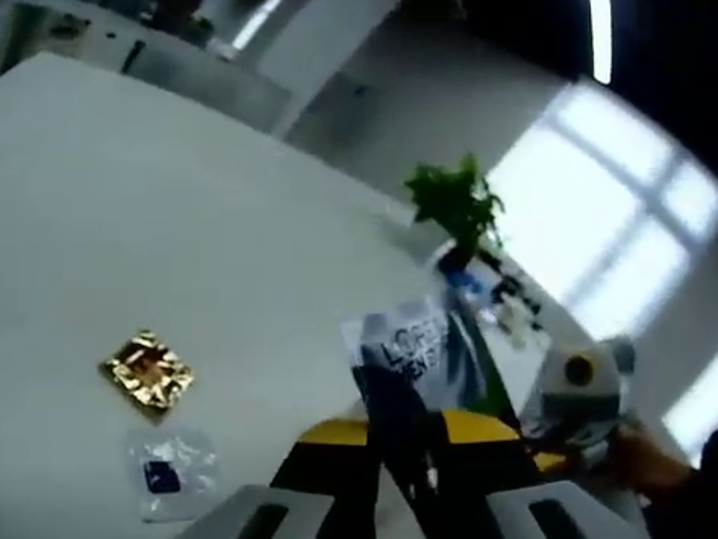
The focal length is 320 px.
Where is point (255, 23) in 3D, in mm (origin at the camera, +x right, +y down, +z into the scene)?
(-1498, -3245, 3192)

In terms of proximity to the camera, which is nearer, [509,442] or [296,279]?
[509,442]

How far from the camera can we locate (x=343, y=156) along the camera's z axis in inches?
118.47

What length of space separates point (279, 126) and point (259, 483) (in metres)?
2.99

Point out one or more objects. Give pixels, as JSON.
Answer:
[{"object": "white table", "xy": [108, 235]}, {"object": "large windows", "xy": [639, 227]}, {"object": "leaflet", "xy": [415, 350]}]

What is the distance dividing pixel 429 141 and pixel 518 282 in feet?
5.24

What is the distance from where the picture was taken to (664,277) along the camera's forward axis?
153.6 centimetres

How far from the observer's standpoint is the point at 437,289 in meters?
0.87

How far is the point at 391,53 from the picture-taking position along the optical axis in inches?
110.56

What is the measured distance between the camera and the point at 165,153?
1.554ft

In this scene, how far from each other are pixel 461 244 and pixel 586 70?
8.024 feet

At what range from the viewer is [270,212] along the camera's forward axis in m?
0.57

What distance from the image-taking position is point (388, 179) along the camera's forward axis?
2.76m

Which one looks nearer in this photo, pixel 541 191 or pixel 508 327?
pixel 508 327

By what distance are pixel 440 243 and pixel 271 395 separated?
34.47 inches

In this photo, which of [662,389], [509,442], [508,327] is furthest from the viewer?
[662,389]

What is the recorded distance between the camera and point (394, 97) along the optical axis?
108.57 inches

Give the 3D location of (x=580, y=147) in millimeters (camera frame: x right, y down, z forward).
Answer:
(1699, -975, 1939)
